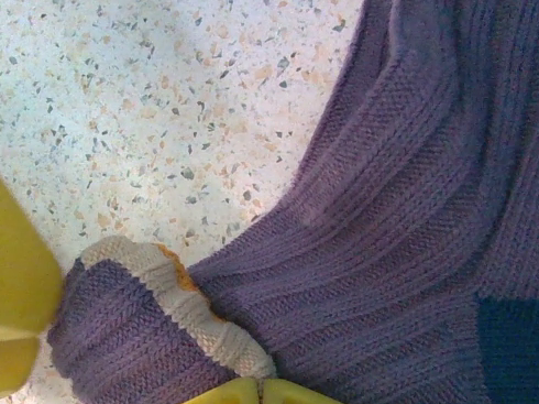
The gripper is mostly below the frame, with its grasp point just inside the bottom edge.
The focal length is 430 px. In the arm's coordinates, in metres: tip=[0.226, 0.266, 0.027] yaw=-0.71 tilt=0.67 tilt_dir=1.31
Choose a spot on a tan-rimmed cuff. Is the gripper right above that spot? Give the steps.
Tan-rimmed cuff: pixel (178, 293)
Going straight down, the gripper lands at: (288, 384)
Gap right in the image ≈ -0.017 m
Gap up in the image ≈ 0.024 m
Image right, in the arm's axes = (cos(yaw), sin(yaw)) = (cos(-0.71), sin(-0.71)) = (0.758, -0.652)
Image up, in the arm's axes = (-sin(yaw), cos(yaw)) = (0.652, 0.758)
Move = gap right × image right + gap up × image up = -0.017 × (0.758, -0.652) + 0.024 × (0.652, 0.758) = (0.003, 0.029) m
Goal = tip + move = (0.226, 0.266) + (0.003, 0.029) = (0.229, 0.295) m
Distance to move = √(0.003² + 0.029²) = 0.029 m
Lined up (within 0.02 m)? 0.029 ≥ 0.02, so no
